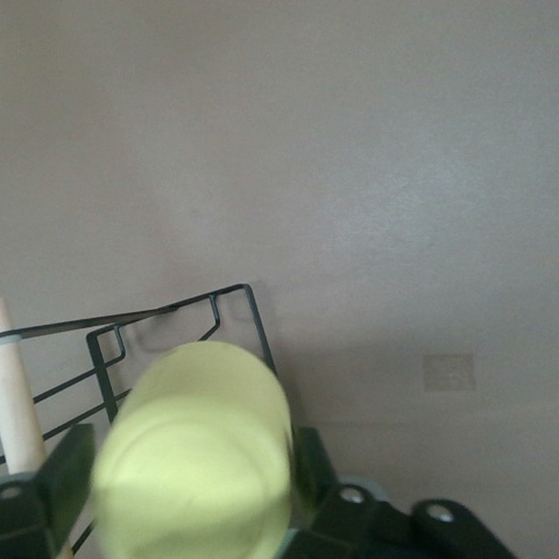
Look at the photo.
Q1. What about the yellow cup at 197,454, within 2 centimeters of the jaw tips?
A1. no

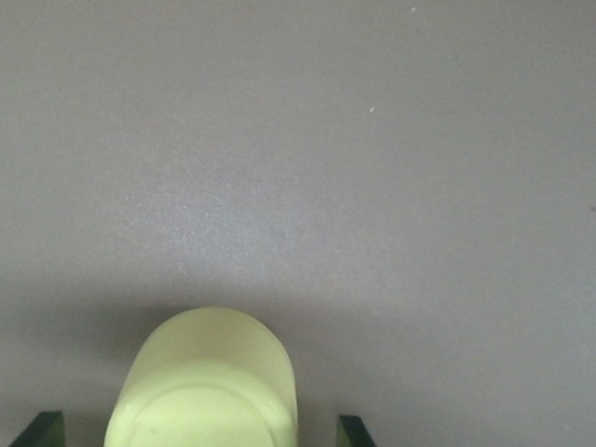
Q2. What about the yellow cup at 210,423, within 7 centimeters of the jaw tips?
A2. yes

